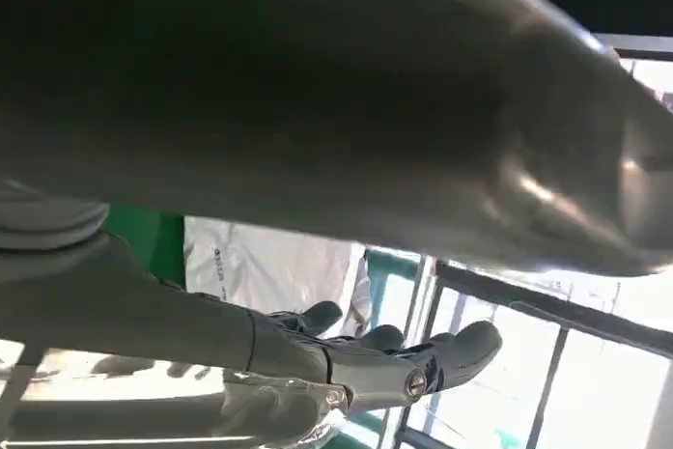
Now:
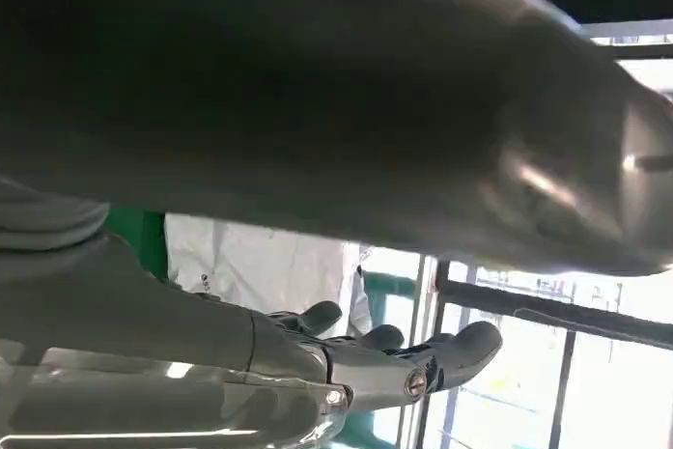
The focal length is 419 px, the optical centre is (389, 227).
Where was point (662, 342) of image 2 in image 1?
[654, 348]
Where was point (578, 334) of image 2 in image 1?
[572, 331]
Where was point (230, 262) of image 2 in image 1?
[242, 240]
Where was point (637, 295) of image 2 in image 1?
[634, 298]
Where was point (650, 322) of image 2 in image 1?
[644, 328]
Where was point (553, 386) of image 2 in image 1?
[541, 379]
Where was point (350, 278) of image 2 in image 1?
[356, 264]
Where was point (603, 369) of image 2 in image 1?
[593, 367]
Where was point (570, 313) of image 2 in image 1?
[565, 310]
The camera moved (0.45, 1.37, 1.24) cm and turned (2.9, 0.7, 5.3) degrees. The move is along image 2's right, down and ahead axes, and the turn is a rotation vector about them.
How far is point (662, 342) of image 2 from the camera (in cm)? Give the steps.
Same point in image 1: (654, 348)
Lens distortion: small
With the camera's turn undone = (654, 348) rotated by (-2.9, -0.7, -5.3) degrees = (662, 345)
Parallax in y = 345 − 342 = 3 px, too small to triangulate
Estimated depth ≈ 248.0 cm
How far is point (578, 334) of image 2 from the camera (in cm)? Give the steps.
Same point in image 1: (572, 331)
Lens distortion: small
With the camera's turn undone = (572, 331) rotated by (-2.9, -0.7, -5.3) degrees = (578, 336)
Parallax in y = 336 − 334 = 2 px, too small to triangulate
Estimated depth ≈ 278.4 cm
